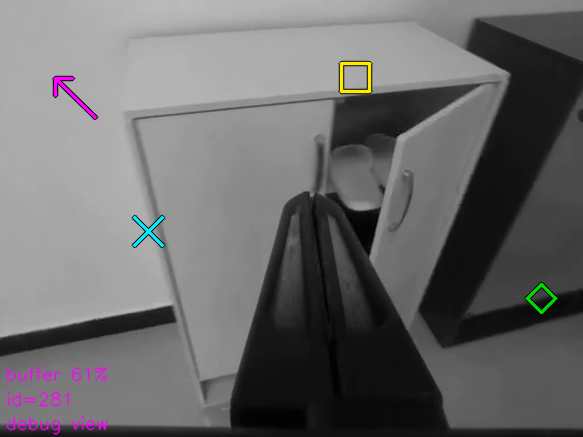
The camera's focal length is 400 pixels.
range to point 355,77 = 0.56 metres
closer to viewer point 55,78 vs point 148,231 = Point 55,78
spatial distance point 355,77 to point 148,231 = 0.64 metres
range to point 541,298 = 1.15 metres
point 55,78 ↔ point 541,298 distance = 1.31 metres
